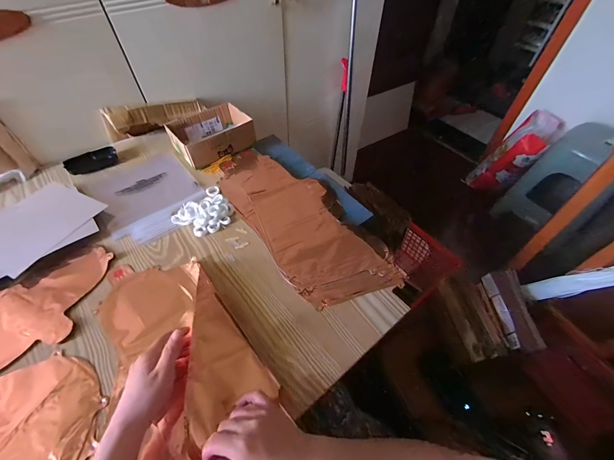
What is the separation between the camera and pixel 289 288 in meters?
0.496

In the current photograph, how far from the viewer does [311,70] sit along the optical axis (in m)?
1.076

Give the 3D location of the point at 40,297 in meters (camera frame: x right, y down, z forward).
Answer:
(-0.461, 0.118, 0.484)

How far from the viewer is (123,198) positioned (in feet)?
2.071

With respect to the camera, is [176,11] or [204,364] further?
[176,11]

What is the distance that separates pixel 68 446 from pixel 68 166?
0.590 metres

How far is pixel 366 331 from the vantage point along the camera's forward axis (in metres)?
0.454

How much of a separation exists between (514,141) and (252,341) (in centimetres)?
187.1

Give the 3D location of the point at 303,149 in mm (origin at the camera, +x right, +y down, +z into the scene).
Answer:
(-17, -363, 1259)

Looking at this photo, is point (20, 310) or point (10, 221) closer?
point (20, 310)

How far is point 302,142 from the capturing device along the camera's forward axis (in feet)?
4.079

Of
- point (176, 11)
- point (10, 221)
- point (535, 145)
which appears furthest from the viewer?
point (535, 145)

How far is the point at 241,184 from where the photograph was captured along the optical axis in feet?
2.158

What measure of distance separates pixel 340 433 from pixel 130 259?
49.1cm

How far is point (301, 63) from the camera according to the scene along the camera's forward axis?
105.3 centimetres

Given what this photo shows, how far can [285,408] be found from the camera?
382 millimetres

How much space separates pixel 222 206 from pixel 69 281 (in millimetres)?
302

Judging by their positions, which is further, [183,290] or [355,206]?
[355,206]

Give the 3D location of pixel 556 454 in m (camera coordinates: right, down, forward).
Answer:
(0.594, 0.537, 0.669)

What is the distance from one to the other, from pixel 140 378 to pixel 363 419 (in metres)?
0.385

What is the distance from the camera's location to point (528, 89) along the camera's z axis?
62.19 inches

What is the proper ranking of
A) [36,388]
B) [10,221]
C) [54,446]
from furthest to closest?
[10,221] → [36,388] → [54,446]

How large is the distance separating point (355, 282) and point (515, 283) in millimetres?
514
